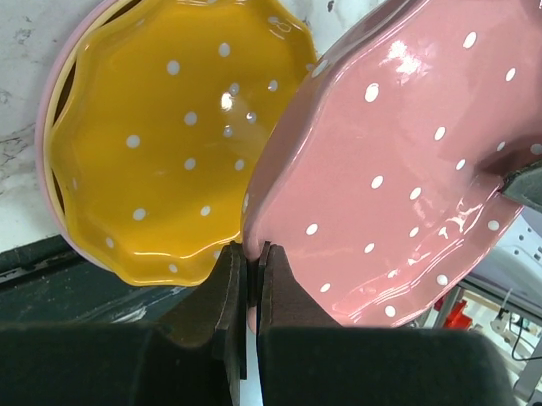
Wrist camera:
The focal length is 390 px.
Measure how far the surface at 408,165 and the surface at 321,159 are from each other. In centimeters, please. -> 5.7 centimeters
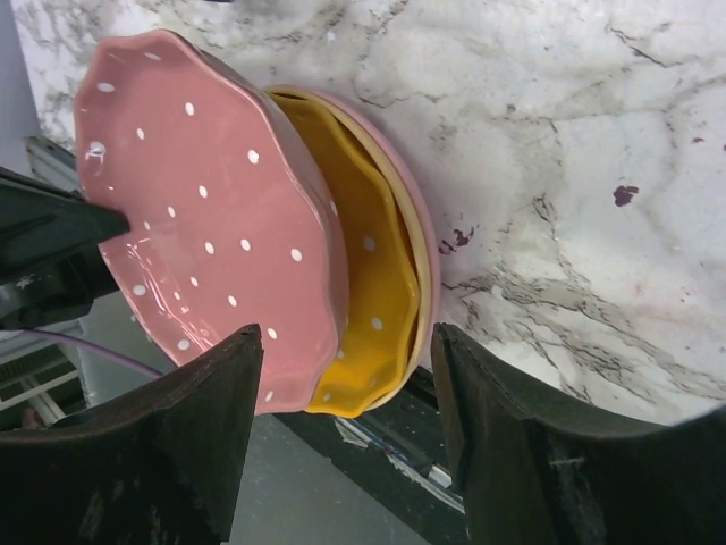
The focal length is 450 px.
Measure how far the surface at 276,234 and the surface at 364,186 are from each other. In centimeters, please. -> 4.7 centimeters
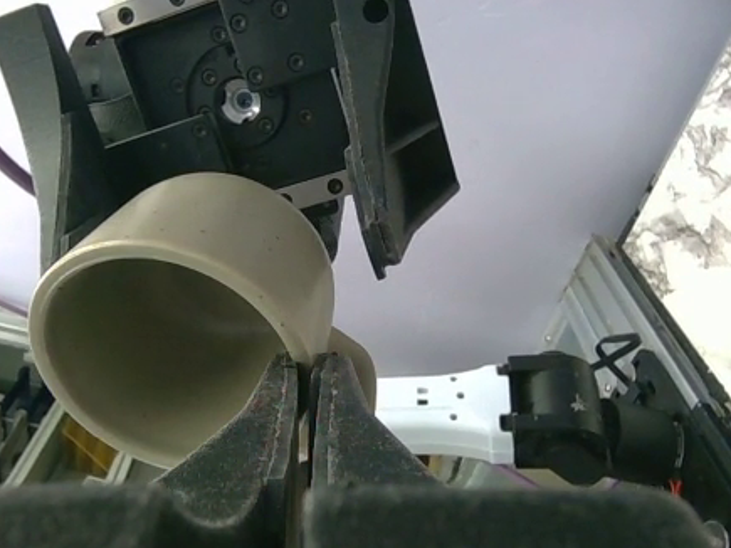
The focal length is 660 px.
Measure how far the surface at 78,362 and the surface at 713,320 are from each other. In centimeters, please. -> 51.4 centimeters
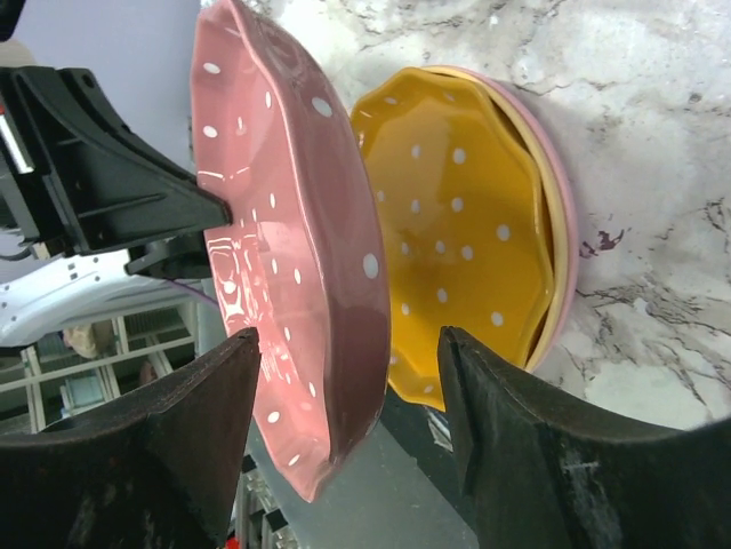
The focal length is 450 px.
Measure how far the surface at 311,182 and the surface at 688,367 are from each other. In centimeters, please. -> 18.9 centimeters
